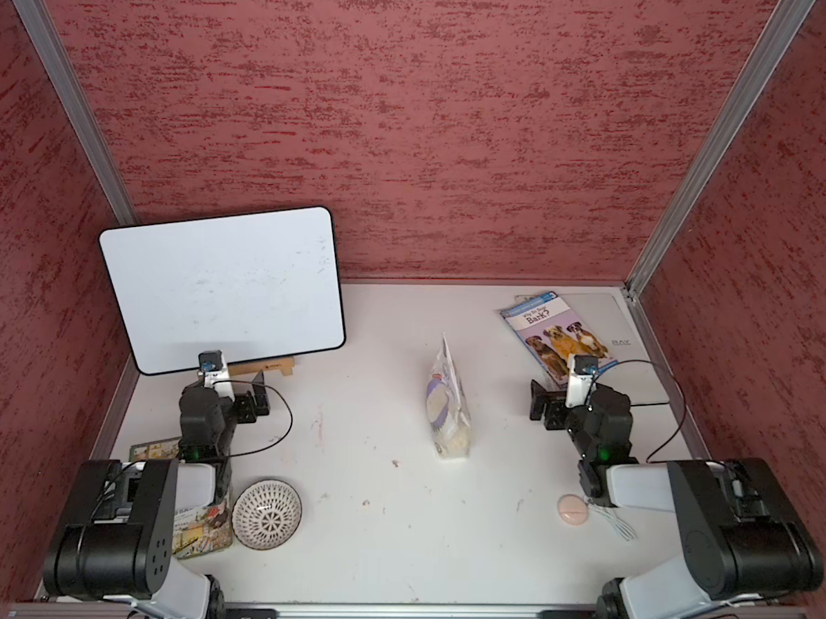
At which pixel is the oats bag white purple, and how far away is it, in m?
(449, 419), 0.868 m
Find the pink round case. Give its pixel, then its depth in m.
(572, 508), 0.872 m
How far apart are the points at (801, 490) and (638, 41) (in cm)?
77.6
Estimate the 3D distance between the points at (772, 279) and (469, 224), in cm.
56.7
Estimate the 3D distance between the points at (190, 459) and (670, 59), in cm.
103.1
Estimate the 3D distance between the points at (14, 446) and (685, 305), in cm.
129.8
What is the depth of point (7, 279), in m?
0.763
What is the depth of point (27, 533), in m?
0.805
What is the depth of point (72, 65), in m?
0.874
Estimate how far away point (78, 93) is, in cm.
89.1
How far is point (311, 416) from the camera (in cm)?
99.9
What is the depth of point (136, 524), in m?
0.464
